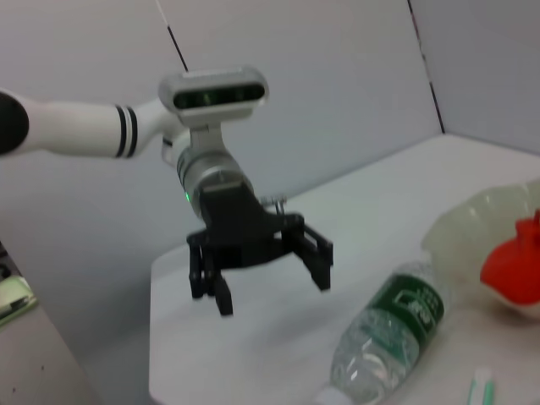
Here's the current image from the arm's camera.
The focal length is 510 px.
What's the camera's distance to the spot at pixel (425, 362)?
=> Roughly 447 millimetres
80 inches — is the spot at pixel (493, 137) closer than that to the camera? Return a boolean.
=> True
